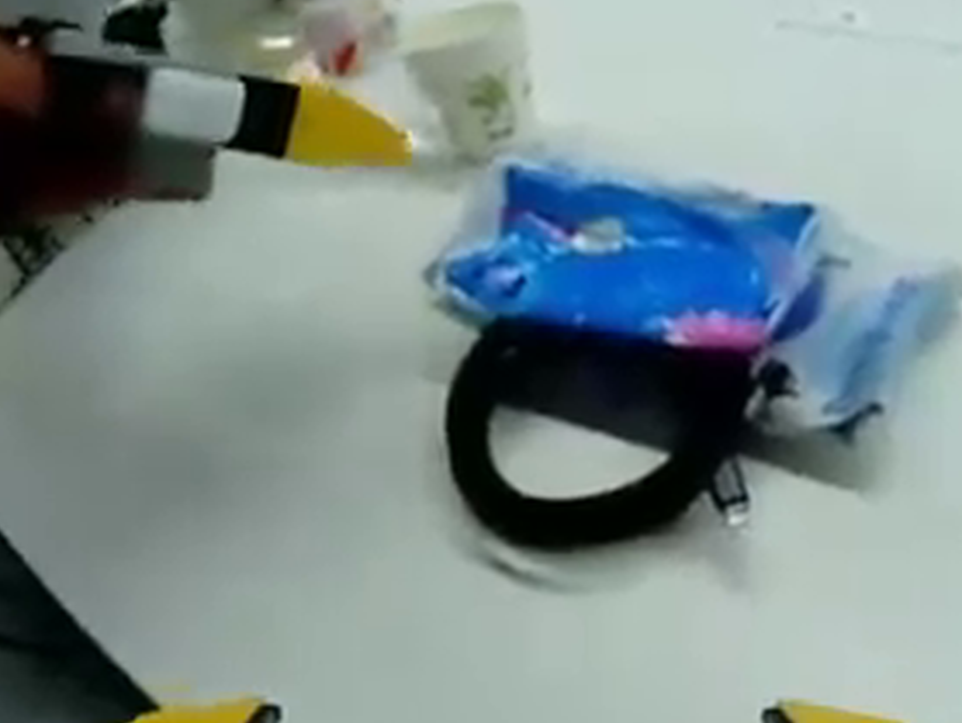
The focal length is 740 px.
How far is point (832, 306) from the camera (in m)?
0.272
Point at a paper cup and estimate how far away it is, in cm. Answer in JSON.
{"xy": [472, 53], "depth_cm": 37.6}
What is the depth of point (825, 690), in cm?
18.3
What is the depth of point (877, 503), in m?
0.219
